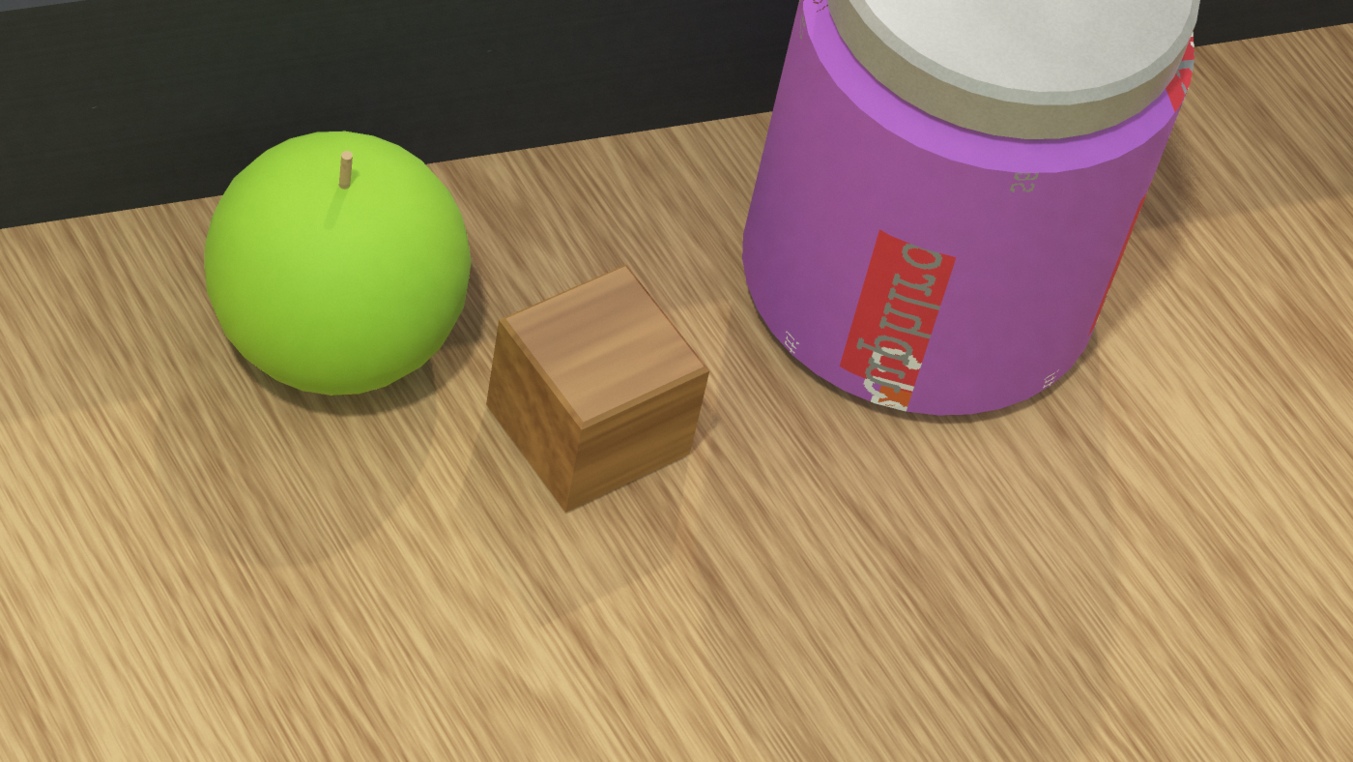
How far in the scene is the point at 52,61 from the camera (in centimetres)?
73.1

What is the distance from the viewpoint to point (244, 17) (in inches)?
29.09

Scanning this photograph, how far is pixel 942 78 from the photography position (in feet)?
2.254

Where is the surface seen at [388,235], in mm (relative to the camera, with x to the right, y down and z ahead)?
(-63, -32, 719)

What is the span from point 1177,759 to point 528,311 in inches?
6.95

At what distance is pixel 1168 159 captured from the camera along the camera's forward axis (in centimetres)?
83.6

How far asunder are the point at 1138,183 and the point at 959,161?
5.1 cm

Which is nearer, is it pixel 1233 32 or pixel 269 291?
pixel 269 291

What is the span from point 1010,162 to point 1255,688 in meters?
0.139

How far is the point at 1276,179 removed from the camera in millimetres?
837

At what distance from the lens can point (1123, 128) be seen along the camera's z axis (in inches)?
27.78

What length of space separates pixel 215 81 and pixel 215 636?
131mm

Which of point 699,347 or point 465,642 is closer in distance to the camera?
point 465,642

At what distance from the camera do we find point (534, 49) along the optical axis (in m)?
0.779

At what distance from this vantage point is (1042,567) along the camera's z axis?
0.755 meters

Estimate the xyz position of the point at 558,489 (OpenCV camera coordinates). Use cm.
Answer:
(-2.7, 2.5, 74.3)

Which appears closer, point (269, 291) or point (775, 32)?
point (269, 291)
